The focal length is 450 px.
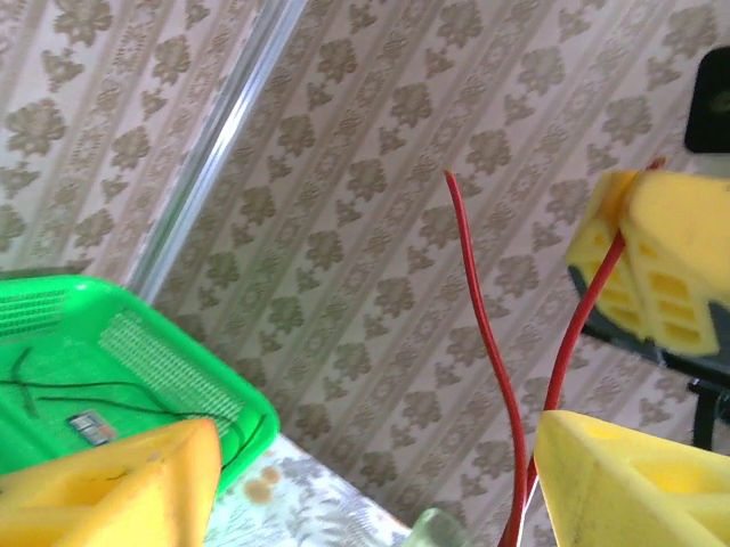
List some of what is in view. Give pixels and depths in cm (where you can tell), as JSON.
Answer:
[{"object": "green basket", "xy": [171, 365], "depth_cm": 64.1}, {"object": "thin black cable", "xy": [115, 403]}]

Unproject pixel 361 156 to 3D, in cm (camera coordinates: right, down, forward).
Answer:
(-1.3, -18.9, 71.5)

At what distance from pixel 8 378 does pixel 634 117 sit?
88.9 centimetres

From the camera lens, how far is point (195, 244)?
798 mm

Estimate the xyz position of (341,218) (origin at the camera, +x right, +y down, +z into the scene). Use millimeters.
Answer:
(-45, -92, 733)

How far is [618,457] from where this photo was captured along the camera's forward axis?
2.78 inches

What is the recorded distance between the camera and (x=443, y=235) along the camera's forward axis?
0.70m

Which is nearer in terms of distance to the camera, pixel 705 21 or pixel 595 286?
pixel 595 286

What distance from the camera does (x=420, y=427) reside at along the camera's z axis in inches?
29.28

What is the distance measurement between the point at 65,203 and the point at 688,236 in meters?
0.67

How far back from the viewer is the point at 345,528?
63.2 cm

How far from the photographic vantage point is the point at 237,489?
0.59m

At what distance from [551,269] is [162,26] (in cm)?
62.5

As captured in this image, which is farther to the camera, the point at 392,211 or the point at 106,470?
the point at 392,211

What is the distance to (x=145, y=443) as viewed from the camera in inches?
3.14

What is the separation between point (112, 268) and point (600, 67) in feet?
2.68

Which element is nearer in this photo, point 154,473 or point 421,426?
point 154,473

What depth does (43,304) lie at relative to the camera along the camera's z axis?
23.27 inches
